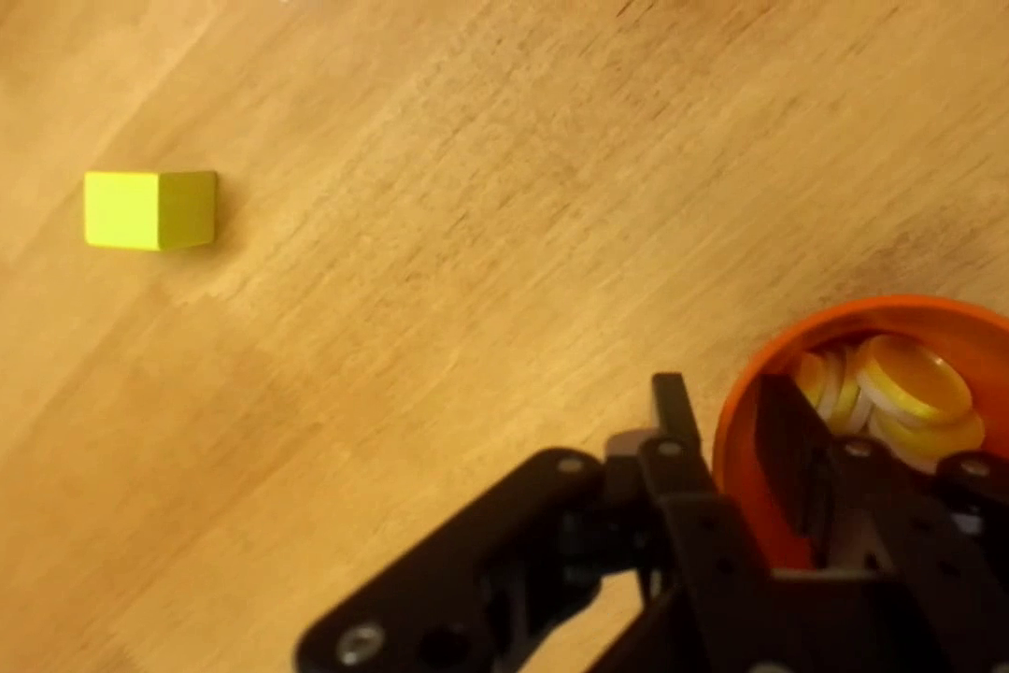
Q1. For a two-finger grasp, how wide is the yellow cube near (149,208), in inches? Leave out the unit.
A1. 1.1

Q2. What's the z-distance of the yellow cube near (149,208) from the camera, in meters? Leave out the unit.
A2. 0.254

